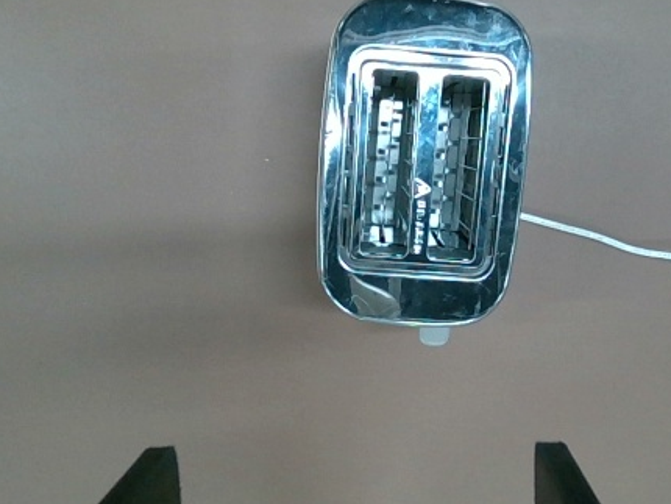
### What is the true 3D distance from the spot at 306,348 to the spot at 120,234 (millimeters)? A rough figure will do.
Approximately 230 mm

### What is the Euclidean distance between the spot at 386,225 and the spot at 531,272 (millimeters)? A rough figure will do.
Approximately 236 mm

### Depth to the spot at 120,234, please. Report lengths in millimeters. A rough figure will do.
Approximately 659 mm

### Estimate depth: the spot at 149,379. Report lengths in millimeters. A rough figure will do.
Approximately 685 mm

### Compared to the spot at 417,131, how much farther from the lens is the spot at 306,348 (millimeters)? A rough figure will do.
Approximately 227 mm

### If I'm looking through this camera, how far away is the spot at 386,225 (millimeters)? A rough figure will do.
Approximately 480 mm

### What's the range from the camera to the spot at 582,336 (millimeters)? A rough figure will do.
Approximately 644 mm

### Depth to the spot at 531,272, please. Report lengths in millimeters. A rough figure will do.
Approximately 636 mm

